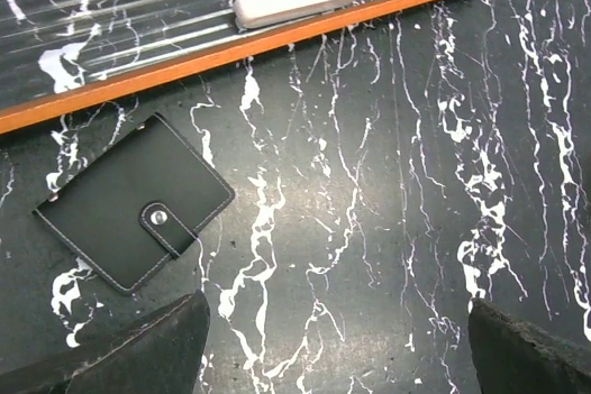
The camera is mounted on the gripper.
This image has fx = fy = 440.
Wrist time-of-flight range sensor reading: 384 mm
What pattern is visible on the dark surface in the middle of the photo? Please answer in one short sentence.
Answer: The dark surface has irregular white veins resembling marble.
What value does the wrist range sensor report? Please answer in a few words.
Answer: It reports 384 mm.
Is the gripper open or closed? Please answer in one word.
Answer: Open
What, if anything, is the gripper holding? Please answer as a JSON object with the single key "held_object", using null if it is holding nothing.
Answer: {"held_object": null}
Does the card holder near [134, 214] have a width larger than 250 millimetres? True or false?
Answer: False
